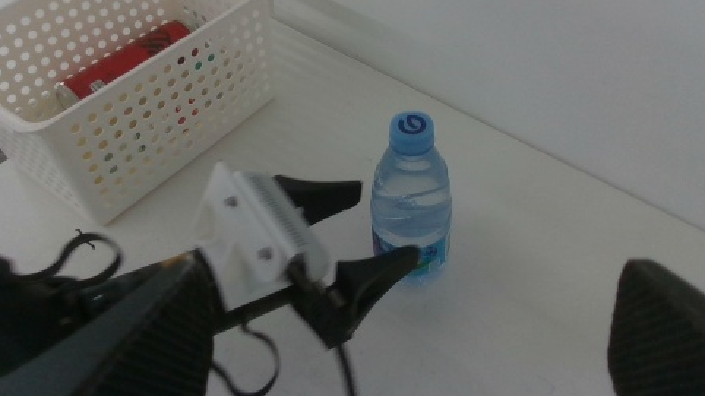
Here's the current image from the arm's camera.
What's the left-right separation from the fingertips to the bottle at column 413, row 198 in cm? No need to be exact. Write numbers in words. two centimetres to the right
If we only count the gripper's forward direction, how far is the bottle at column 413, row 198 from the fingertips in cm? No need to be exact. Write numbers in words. thirty-two centimetres
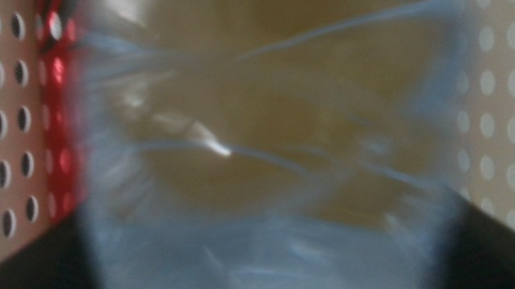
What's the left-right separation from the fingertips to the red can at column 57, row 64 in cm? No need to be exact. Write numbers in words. eight centimetres to the left
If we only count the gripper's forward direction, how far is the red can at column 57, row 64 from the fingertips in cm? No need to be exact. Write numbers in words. eight centimetres
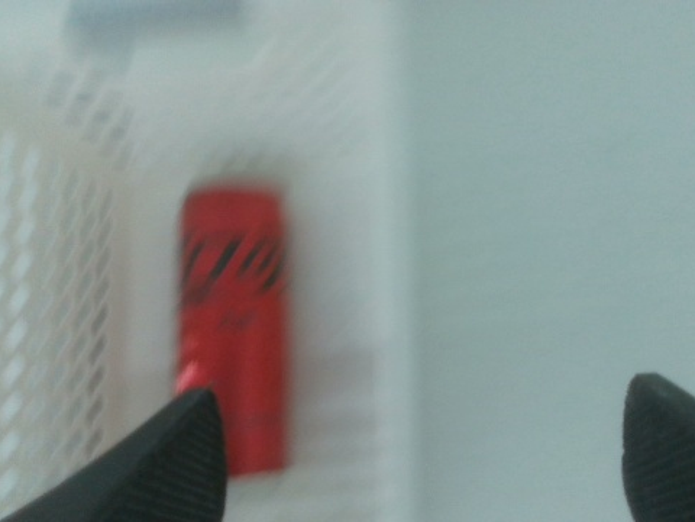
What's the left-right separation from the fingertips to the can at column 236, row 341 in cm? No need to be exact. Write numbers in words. eight centimetres to the left
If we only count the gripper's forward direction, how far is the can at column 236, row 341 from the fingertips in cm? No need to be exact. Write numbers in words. fifteen centimetres
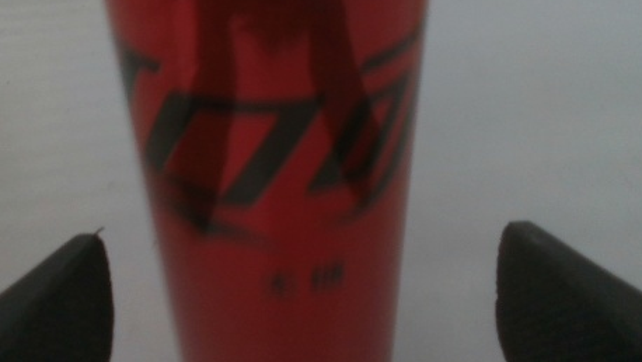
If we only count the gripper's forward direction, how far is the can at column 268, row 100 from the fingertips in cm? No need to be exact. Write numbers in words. five centimetres
